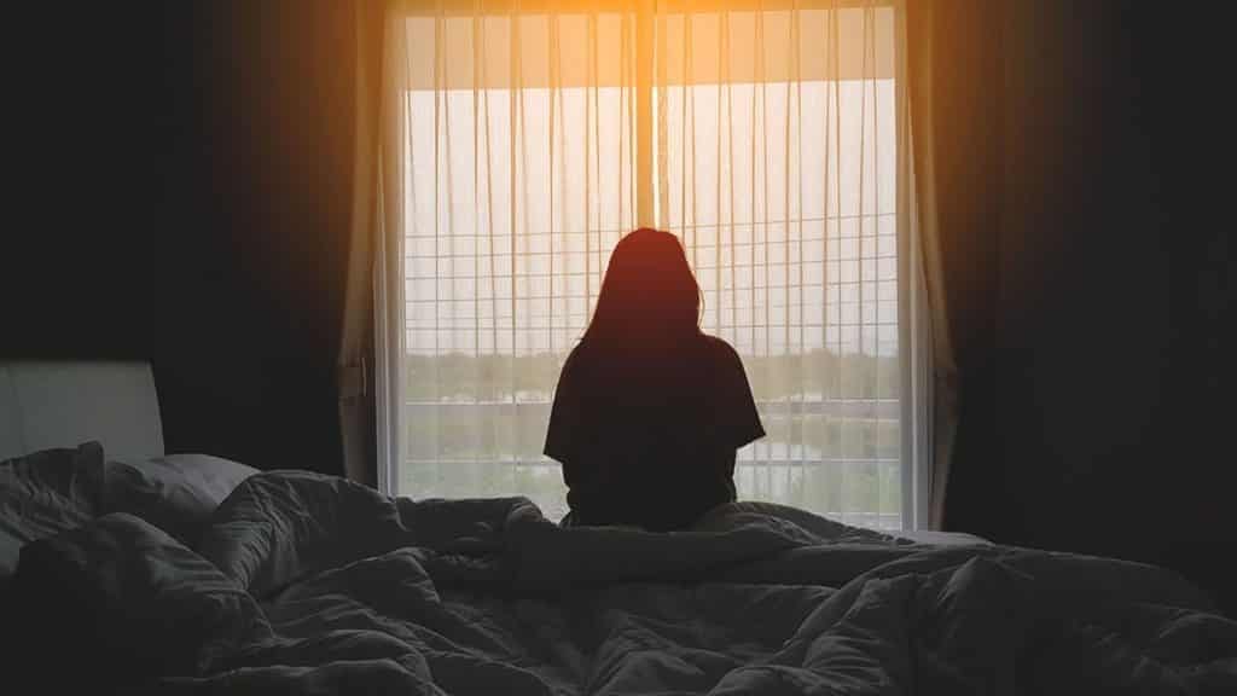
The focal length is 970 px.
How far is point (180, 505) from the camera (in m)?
1.756
